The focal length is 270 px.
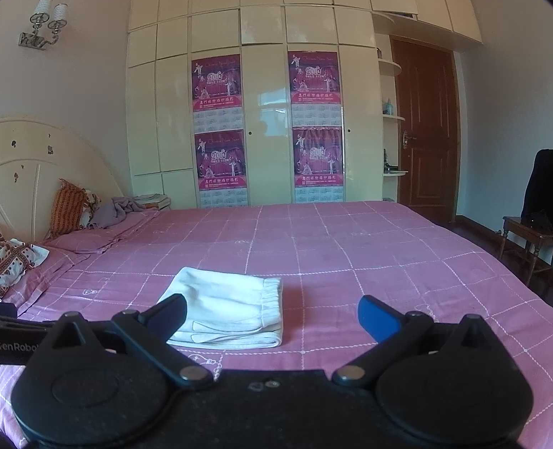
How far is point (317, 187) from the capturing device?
2116 millimetres

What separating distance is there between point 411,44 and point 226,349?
3139 millimetres

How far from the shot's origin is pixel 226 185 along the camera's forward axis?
2094mm

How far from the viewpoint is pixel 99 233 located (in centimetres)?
110.6

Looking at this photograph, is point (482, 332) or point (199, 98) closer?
point (482, 332)

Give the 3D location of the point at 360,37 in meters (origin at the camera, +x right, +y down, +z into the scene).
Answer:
(0.683, -1.543, 1.718)

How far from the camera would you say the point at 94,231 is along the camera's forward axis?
112.7cm

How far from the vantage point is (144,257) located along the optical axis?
2.914 ft

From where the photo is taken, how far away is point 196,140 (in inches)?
77.78

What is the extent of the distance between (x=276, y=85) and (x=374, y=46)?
35.95 inches

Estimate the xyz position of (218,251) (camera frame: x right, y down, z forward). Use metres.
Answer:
(-0.203, 0.095, 0.917)

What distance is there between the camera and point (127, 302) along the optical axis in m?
0.631

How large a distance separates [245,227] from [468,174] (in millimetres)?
2720

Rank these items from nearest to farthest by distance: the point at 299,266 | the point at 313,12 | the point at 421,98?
the point at 299,266 < the point at 313,12 < the point at 421,98

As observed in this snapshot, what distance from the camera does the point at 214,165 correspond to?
204.4cm

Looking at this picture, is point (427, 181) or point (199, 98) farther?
point (427, 181)

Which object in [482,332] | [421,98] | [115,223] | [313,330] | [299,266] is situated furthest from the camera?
[421,98]

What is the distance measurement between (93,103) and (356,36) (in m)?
2.059

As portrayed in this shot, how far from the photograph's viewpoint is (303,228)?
1148mm

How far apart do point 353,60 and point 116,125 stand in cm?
196.2

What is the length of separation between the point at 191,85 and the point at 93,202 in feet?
3.842

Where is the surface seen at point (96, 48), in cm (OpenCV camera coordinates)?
(-129.8, -130.8, 128.7)

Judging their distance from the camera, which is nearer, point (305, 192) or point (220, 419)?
point (220, 419)
